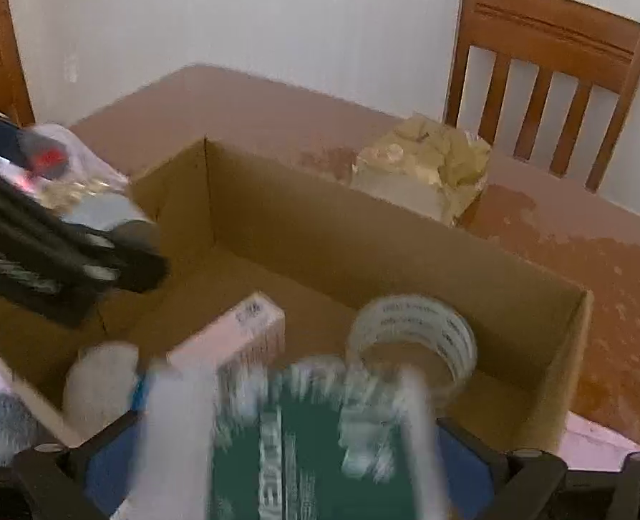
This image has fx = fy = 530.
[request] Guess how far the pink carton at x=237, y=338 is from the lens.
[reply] 32.9 cm
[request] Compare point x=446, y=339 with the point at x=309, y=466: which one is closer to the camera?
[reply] the point at x=309, y=466
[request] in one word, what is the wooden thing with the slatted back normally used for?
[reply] sitting
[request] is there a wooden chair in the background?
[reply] yes, there's a wooden chair with a slatted back at the top right.
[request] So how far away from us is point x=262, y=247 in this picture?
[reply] 41.4 cm
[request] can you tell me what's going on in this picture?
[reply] a gripper is holding a blurry green and white package over an open cardboard box with a few items in it, on a worn brown table.
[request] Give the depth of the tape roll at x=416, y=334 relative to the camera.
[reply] 36.8 cm
